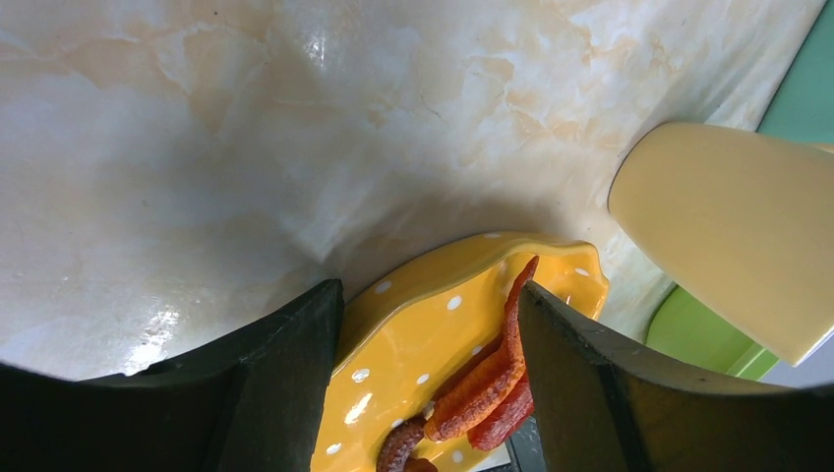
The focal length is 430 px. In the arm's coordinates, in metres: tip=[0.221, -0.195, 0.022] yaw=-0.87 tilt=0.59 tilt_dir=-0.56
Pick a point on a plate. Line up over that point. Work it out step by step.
Plate: pixel (421, 324)
Where the gripper would land: (422, 289)
Error right in the picture: about 0.001 m
Error up in the picture: about -0.023 m
Picture right, in the arm's axes = (cos(yaw), sin(yaw)) = (cos(-0.87), sin(-0.87)) = (0.645, -0.764)
Picture up, in the arm's axes = (-sin(yaw), cos(yaw)) = (0.764, 0.645)
Move = error right * picture right + error up * picture up = 0.001 * (0.645, -0.764) + (-0.023) * (0.764, 0.645) = (-0.017, -0.016) m
Target = tip + move = (0.221, -0.195) + (-0.017, -0.016) = (0.204, -0.211) m
Length of the move = sqrt((-0.017)^2 + (-0.016)^2) = 0.023 m
Lined up already (within 0.02 m)? 0.023 >= 0.02, so no
